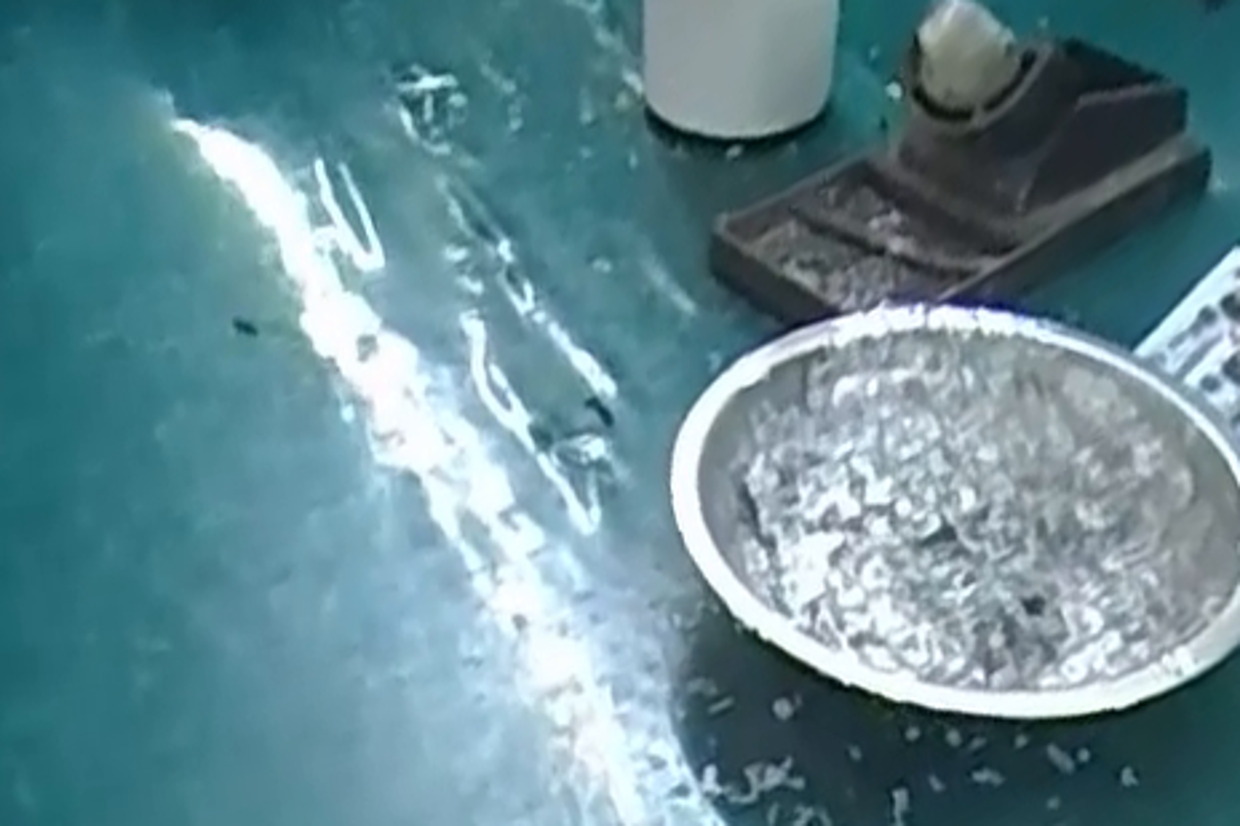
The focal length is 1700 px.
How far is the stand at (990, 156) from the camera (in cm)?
49.1
